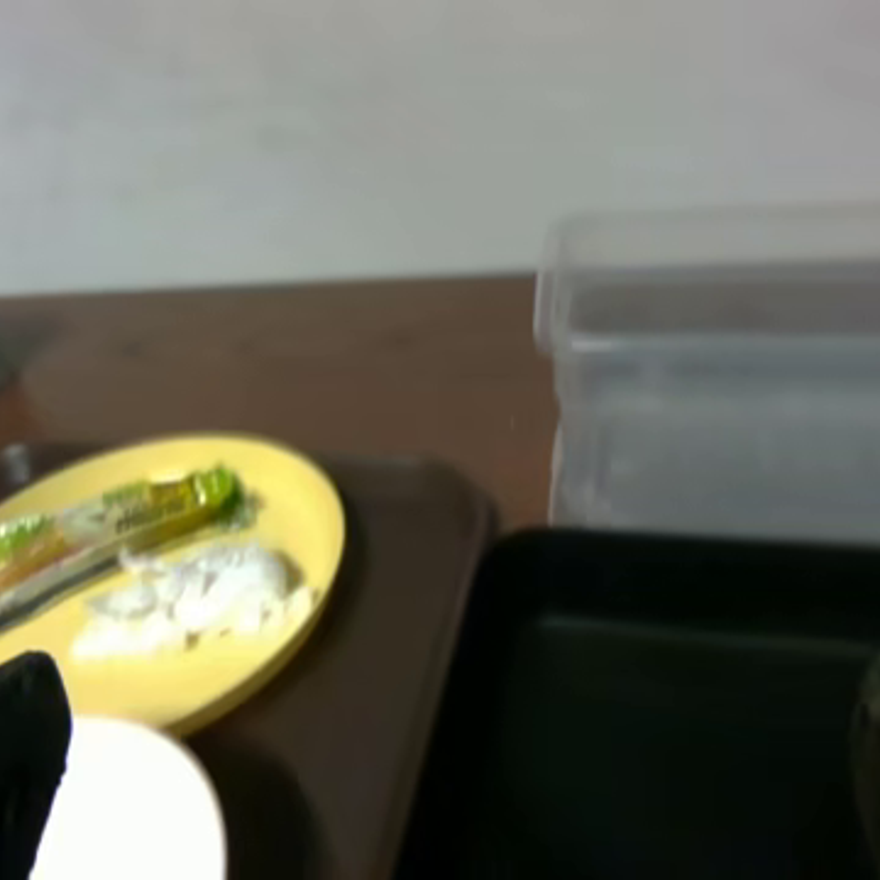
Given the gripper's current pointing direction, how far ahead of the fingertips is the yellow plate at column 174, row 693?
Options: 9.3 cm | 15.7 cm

15.7 cm

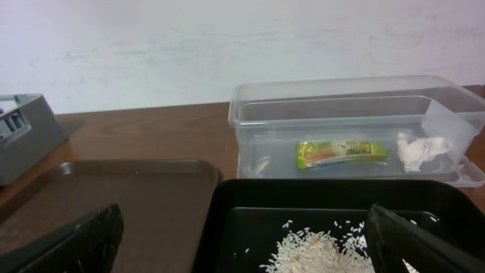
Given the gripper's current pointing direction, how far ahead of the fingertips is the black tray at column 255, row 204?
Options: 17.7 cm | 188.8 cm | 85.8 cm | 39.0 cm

17.7 cm

